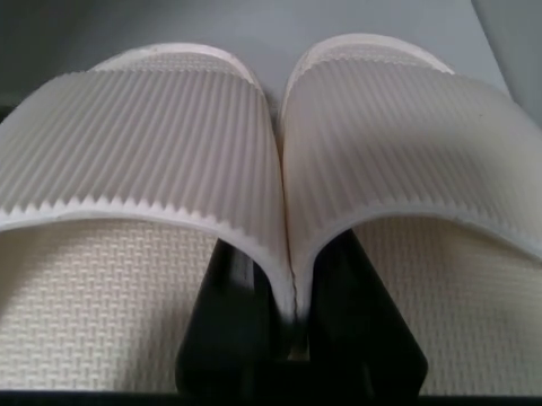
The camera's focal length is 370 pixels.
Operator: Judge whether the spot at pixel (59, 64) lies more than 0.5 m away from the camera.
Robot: No.
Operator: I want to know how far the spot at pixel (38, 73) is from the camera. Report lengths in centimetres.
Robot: 18.8 cm.
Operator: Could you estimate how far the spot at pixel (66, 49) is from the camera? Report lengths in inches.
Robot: 7.6 in.
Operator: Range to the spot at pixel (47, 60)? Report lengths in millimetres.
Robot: 191 mm.
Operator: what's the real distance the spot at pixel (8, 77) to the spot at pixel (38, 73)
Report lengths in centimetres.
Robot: 1.6 cm.
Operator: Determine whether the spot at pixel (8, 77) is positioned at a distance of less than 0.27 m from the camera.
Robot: Yes.
